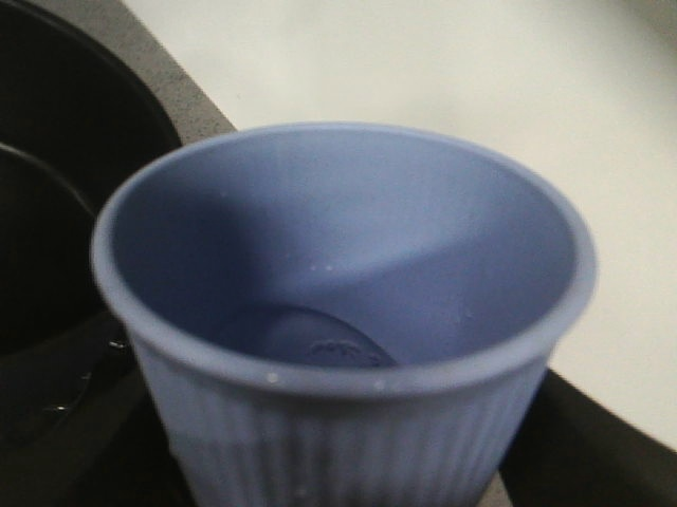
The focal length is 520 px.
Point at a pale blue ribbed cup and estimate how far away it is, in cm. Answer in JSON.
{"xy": [349, 276], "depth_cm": 13.6}
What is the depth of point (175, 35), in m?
0.473
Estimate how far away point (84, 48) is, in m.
0.242
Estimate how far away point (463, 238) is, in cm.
11.6
